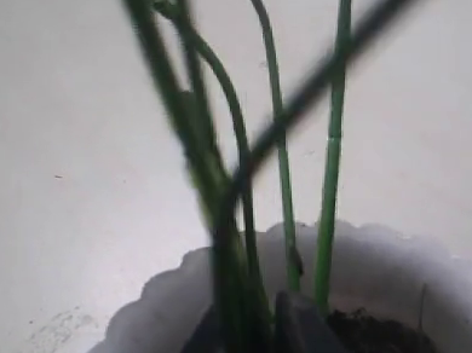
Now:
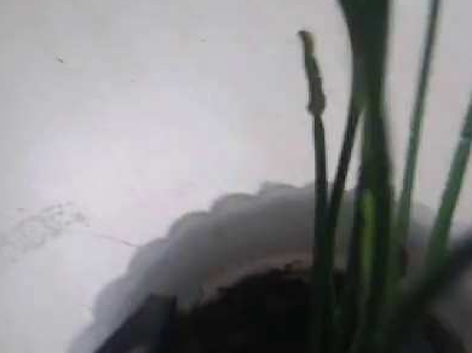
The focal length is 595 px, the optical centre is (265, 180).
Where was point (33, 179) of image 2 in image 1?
[41, 291]
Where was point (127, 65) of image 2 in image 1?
[120, 170]
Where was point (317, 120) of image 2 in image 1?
moved
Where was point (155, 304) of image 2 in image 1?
on the gripper
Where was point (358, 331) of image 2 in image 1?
on the gripper
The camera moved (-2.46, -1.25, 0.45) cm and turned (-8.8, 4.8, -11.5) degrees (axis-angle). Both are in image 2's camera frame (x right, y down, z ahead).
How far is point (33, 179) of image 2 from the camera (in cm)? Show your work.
In image 1: (41, 291)
Lens distortion: small
With the camera's turn undone = (41, 291) rotated by (8.8, -4.8, 11.5) degrees = (-24, 148)
Disparity in x = -24 - 33 = -57 px
Pixels from centre = -24 - 265 = -289 px
Depth = (focal length * move right - pixels from centre * move ahead) / disparity = (595 * (-2.46) - (-289) * 0.45) / (-57) = (-1463.7 - (-130.05)) / (-57) = -1333.65 / (-57) = 23.4 cm
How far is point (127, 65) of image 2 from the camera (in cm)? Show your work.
In image 1: (120, 170)
Lens distortion: small
With the camera's turn undone = (120, 170) rotated by (8.8, -4.8, 11.5) degrees = (78, 41)
Disparity in x = 78 - 127 = -49 px
Pixels from centre = 78 - 265 = -187 px
Depth = (focal length * move right - pixels from centre * move ahead) / disparity = (595 * (-2.46) - (-187) * 0.45) / (-49) = (-1463.7 - (-84.15)) / (-49) = -1379.55 / (-49) = 28.2 cm
